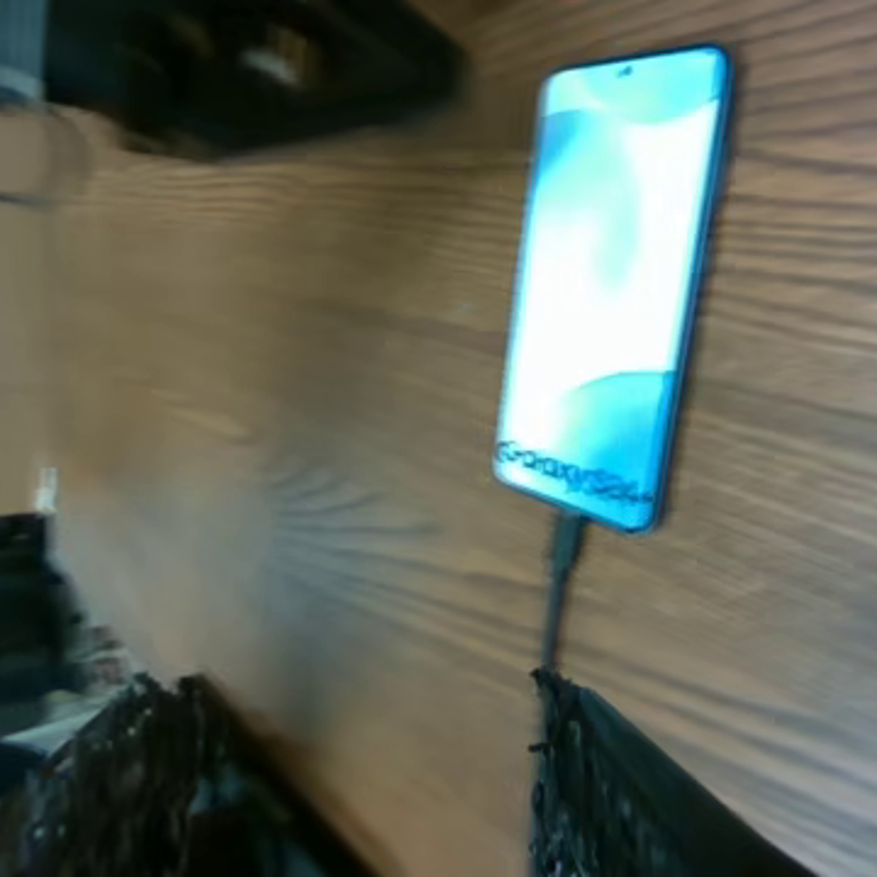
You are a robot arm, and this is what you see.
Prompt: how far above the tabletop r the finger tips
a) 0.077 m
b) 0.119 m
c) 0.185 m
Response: c

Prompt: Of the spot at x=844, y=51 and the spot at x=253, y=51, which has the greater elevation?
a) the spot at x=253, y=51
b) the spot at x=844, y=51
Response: a

